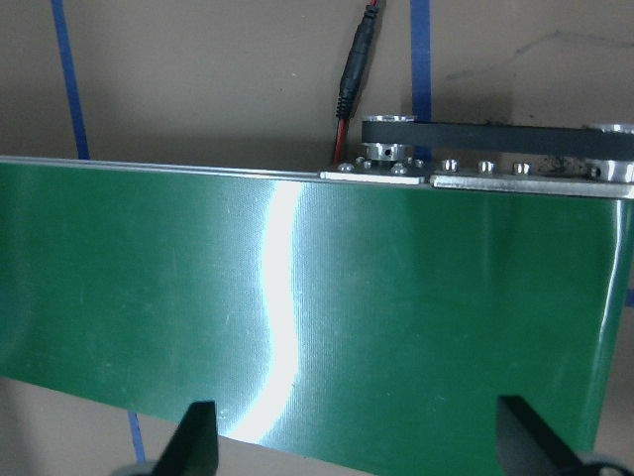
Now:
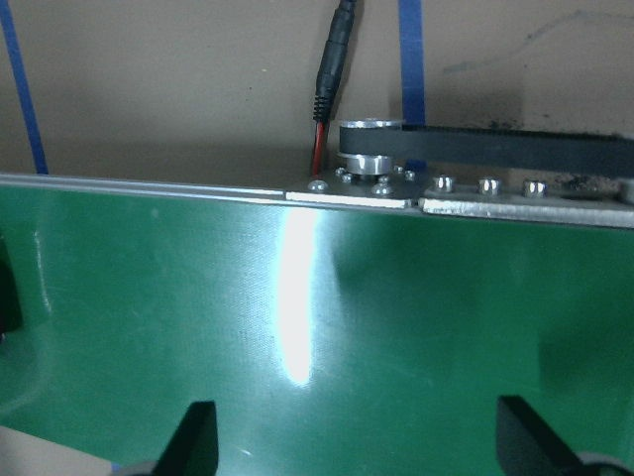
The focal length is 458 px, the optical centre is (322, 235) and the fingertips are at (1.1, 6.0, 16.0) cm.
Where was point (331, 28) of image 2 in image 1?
[354, 40]
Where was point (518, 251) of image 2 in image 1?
[508, 217]
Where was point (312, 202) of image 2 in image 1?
[342, 180]
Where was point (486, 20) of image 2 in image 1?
[483, 37]
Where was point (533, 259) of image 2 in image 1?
[520, 225]
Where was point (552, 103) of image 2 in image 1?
[536, 105]
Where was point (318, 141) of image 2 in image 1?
[339, 135]
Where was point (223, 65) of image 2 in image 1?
[258, 70]
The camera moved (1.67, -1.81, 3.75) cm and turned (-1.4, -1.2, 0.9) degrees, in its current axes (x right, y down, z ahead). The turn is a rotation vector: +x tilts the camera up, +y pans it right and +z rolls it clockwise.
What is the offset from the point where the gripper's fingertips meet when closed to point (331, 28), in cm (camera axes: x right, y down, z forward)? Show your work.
In image 1: (354, 40)
Lens distortion: small
Corrected for the turn = (354, 40) rotated by (1.4, 1.2, -0.9) degrees = (361, 26)
Parallax in x = 361 - 331 = 30 px
Pixels from centre = 361 - 322 = 39 px
Depth = (focal length · move right - pixels from centre · move ahead) / parallax = (458 · 1.67 - 39 · 3.75) / 30 = (764.86 - 146.25) / 30 = 618.61 / 30 = 20.6 cm
Right of the camera = (x - centre x) · depth / focal length = (331 - 322) · 20.6 / 458 = 0.4 cm
Down from the camera = (y - centre y) · depth / focal length = (28 - 235) · 20.6 / 458 = -9.3 cm
From the fingertips = (right, down, depth) - fingertips = (0.4, -9.3, 20.6) - (1.1, 6.0, 16.0) = (-0.7, -15.3, 4.6) cm
Between the fingers? no
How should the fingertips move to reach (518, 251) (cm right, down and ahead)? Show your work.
In image 1: (508, 217)
Lens distortion: small
Corrected for the turn = (508, 217) rotated by (1.4, 1.2, -0.9) degrees = (519, 203)
Parallax in y = 203 - 251 = -48 px
Pixels from centre = 203 - 235 = -32 px
Depth = (focal length · move down - pixels from centre · move ahead) / parallax = (458 · (-1.81) - (-32) · 3.75) / (-48) = (-828.98 - (-120)) / (-48) = -708.98 / (-48) = 14.8 cm
Right of the camera = (x - centre x) · depth / focal length = (518 - 322) · 14.8 / 458 = 6.3 cm
Down from the camera = (y - centre y) · depth / focal length = (251 - 235) · 14.8 / 458 = 0.5 cm
From the fingertips = (right, down, depth) - fingertips = (6.3, 0.5, 14.8) - (1.1, 6.0, 16.0) = (5.2, -5.5, -1.2) cm
Between the fingers? no
